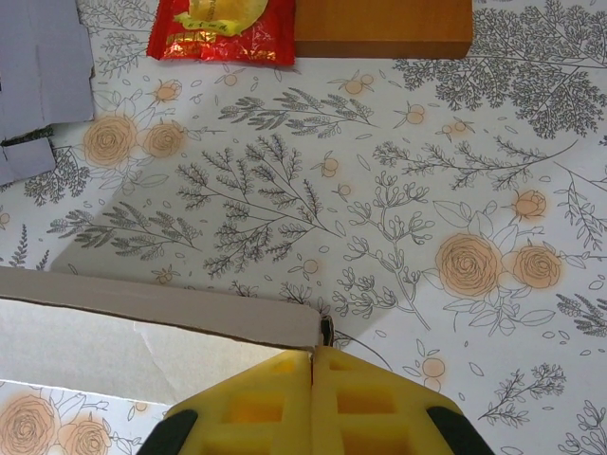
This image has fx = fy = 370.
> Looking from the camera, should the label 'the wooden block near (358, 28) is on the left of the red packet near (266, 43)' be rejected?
yes
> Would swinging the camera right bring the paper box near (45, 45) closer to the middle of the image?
no
